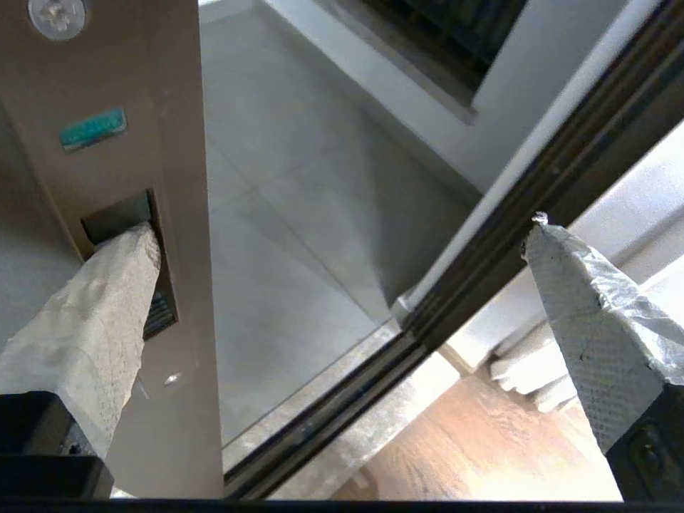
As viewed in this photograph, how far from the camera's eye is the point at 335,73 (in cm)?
184.4

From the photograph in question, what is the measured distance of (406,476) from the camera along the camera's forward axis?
3.629ft

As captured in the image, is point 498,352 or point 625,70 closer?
point 625,70

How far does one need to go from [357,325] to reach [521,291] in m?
0.48

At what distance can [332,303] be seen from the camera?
4.361 ft

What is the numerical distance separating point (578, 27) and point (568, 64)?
0.09 meters

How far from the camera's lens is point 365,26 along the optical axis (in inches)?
63.09

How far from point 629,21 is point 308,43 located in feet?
4.99

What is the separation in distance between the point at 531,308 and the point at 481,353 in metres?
0.27

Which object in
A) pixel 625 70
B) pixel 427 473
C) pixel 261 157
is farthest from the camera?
pixel 261 157

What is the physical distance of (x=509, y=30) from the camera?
141.6 cm

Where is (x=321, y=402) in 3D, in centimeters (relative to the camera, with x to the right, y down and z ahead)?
(-5.3, 36.2, 113.9)

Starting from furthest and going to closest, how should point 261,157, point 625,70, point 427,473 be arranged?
point 261,157, point 427,473, point 625,70

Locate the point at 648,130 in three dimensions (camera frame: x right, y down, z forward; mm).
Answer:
(403, -167, 644)

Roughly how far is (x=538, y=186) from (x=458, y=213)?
842mm

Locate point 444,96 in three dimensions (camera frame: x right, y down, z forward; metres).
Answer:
(0.326, -0.516, 1.532)

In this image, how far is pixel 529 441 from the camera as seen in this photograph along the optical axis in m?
1.23

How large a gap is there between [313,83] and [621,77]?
1.32 m

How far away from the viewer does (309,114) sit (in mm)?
1699

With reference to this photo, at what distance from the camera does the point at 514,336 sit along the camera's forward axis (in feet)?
3.85

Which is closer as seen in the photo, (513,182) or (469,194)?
(513,182)

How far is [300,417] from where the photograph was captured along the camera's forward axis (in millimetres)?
1107
